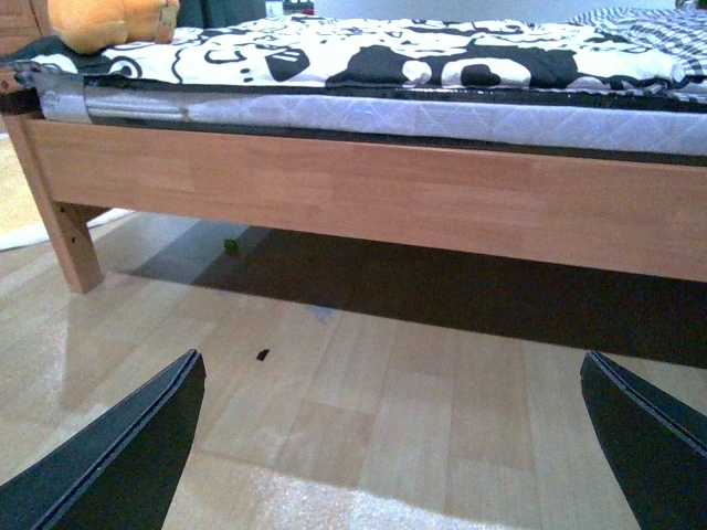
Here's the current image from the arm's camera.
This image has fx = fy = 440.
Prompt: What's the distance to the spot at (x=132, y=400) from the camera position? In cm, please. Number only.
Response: 8.0

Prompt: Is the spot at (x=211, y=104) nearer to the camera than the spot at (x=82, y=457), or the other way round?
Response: spot at (x=82, y=457)

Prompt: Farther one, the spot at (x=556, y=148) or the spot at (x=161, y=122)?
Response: spot at (x=161, y=122)

